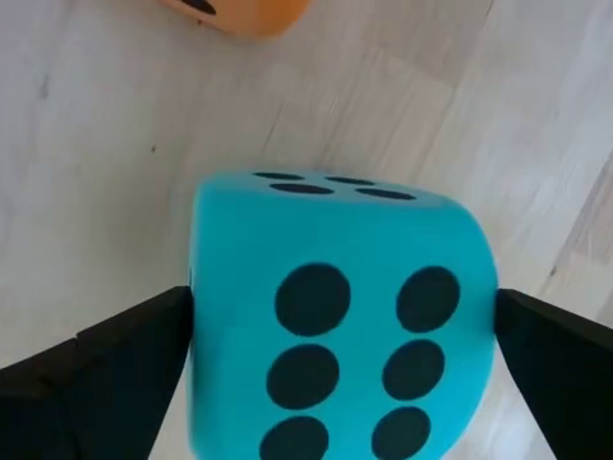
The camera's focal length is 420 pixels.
Question: Which way and how far, horizontally and vertically, to line the fingers up with the small blue die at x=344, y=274, in inches? Number only. Use signs: + is right and up.
Answer: 0.0, 0.5

Question: distance camera the small blue die
Measure in inches. Number only.
Answer: 3.8

